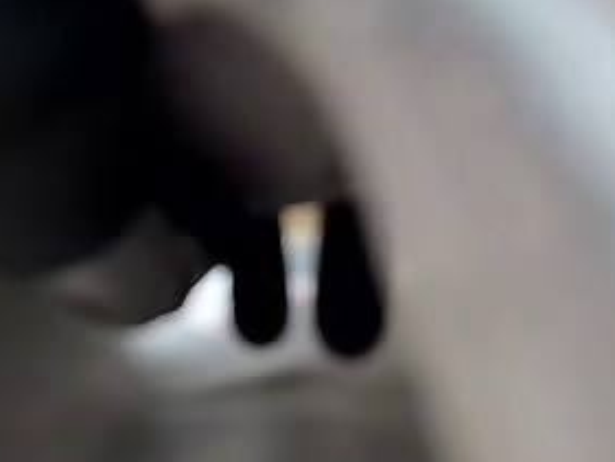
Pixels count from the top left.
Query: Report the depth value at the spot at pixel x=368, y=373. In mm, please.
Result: Looks like 114 millimeters.
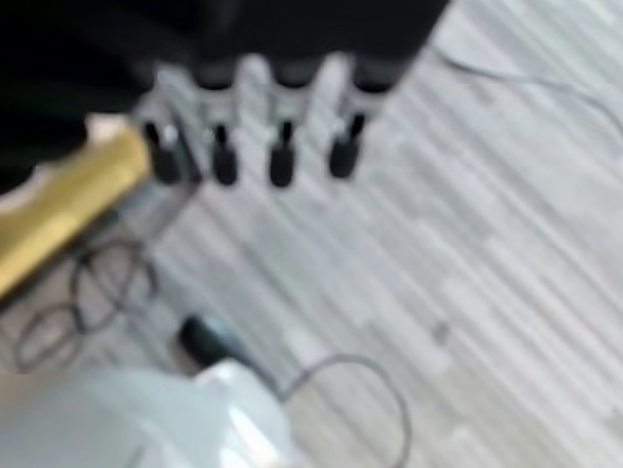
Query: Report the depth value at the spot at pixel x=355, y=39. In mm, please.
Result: Looks like 89 millimeters.
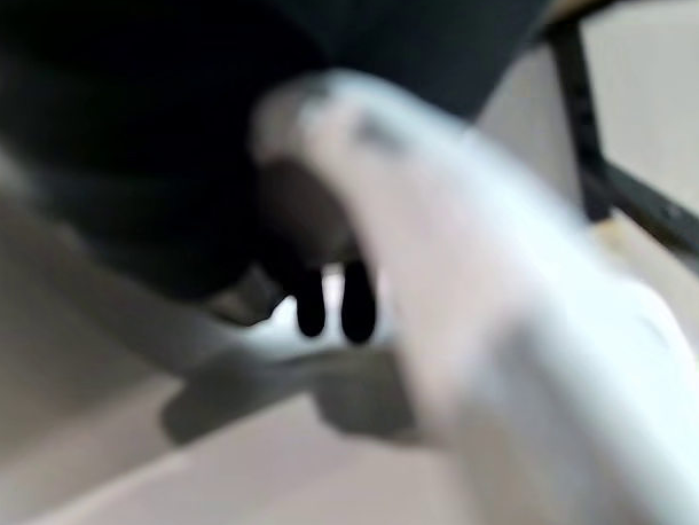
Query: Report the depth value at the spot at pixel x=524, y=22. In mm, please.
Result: Looks like 72 millimeters.
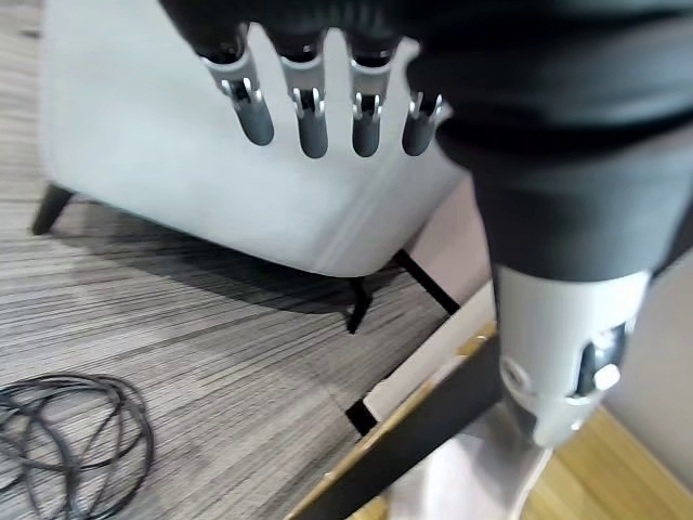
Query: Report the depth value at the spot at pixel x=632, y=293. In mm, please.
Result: Looks like 64 millimeters.
